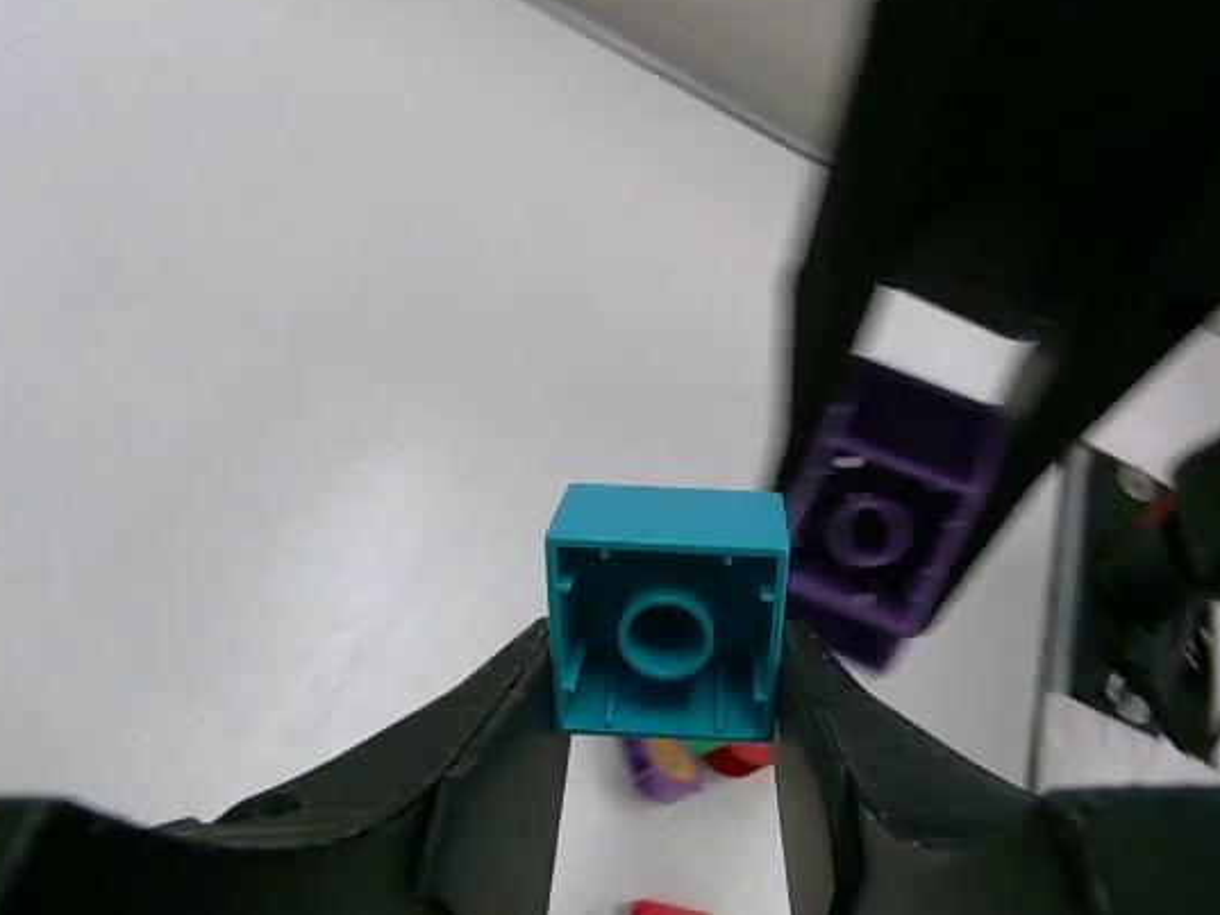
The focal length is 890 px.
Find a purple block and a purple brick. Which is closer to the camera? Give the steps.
Purple block: at (905, 459), depth ≈ 17.1 cm
Purple brick: at (666, 773), depth ≈ 39.7 cm
Comparison: 17.1 < 39.7
Answer: purple block
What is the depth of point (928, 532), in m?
0.178
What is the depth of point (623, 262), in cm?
55.6
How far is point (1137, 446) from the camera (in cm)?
65.7
